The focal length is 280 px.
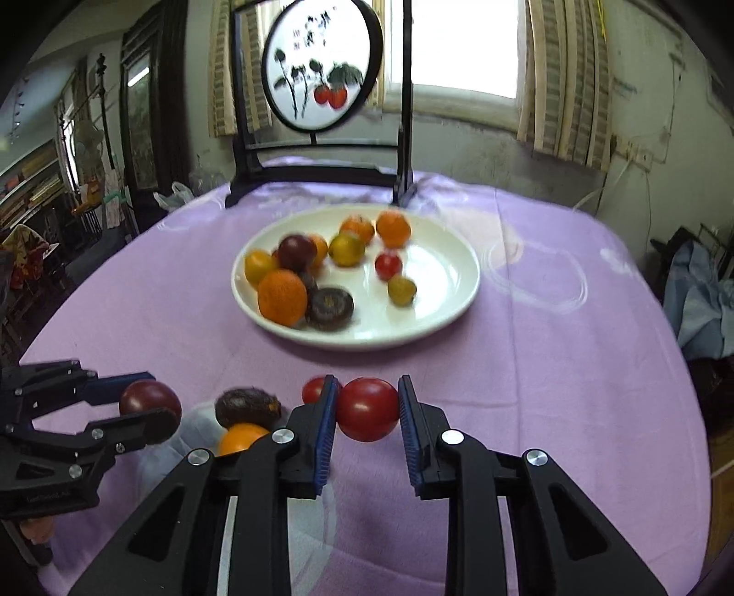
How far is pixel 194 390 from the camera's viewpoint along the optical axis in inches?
7.79

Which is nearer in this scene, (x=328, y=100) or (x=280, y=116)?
(x=328, y=100)

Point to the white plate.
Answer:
(458, 293)

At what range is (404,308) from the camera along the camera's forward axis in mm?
261

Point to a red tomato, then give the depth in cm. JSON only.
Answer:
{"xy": [368, 409], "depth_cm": 10.8}

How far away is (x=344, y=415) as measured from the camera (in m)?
0.112

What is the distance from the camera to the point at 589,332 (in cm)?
22.9

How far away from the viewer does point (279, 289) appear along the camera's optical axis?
211 millimetres

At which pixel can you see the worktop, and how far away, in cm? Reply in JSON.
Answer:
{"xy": [572, 390], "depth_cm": 18.7}

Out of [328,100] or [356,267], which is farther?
[328,100]

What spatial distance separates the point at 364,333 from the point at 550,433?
173mm

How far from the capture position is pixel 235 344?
9.23 inches

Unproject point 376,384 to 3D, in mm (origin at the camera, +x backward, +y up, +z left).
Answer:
(-116, -30, -3)

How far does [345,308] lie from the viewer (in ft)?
0.758

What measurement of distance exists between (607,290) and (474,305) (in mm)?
210

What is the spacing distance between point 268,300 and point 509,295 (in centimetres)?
23.8

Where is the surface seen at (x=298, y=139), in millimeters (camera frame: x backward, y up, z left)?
(-1031, 747, 304)

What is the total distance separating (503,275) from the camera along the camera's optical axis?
11.83 inches

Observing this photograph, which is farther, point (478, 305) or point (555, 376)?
point (478, 305)

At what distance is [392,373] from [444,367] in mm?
42
